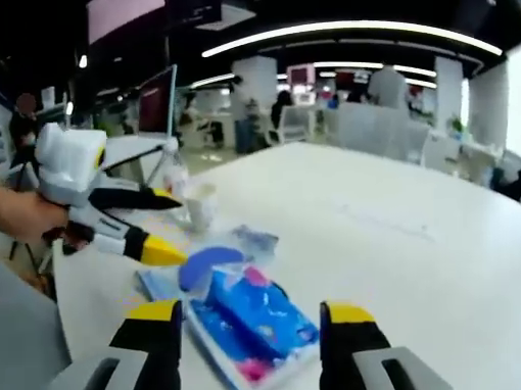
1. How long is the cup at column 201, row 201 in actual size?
Approx. 10.0 cm
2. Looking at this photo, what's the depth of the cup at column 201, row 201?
Approx. 37.7 cm
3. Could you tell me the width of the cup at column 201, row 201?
Approx. 5.3 cm
